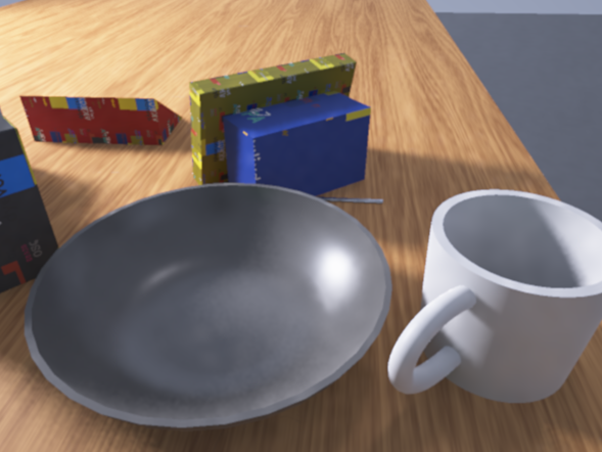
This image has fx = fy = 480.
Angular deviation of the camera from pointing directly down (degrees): 56
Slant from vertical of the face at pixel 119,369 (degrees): 59
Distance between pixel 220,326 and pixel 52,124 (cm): 31.4
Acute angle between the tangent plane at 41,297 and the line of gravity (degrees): 26
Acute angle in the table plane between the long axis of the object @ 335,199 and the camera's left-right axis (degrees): 5
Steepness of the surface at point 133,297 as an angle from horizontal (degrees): 28
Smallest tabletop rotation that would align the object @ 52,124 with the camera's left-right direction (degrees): 4
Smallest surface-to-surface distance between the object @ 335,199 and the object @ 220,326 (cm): 6.6
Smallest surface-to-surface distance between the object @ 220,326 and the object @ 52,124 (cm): 16.2
